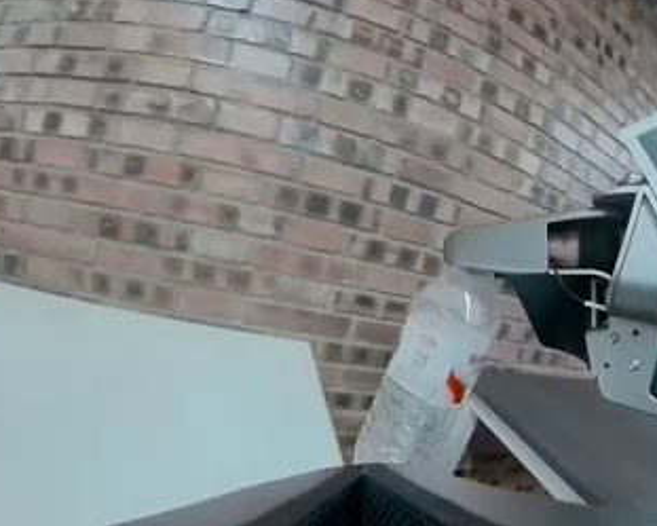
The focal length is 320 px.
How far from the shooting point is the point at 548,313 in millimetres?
178

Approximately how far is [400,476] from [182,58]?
71.5cm

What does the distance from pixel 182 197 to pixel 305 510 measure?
24.14 inches

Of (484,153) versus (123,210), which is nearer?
(123,210)

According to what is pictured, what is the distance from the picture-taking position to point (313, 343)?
67.8cm

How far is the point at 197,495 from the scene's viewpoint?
24.2 cm

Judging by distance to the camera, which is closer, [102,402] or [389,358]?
[102,402]

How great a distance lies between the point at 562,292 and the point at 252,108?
0.594 metres

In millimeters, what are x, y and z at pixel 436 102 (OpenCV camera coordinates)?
(224, -347, 629)

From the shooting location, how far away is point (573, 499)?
341 mm

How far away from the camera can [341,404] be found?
715mm

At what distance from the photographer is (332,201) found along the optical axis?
634 millimetres

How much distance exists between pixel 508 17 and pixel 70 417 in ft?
3.640

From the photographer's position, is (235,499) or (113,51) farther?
(113,51)

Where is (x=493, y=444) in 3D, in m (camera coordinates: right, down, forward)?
(0.511, 0.562, 0.822)

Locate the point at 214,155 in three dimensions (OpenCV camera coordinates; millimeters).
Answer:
(-216, -206, 583)

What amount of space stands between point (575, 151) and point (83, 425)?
1.132 m

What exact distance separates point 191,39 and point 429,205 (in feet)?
1.927

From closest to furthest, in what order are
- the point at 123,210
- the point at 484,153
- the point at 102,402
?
the point at 102,402 → the point at 123,210 → the point at 484,153

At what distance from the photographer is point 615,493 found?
1.006 feet

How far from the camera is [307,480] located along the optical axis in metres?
0.092

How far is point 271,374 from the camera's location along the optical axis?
50.9 cm

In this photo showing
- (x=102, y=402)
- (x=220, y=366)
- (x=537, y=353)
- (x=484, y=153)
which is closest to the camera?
(x=102, y=402)
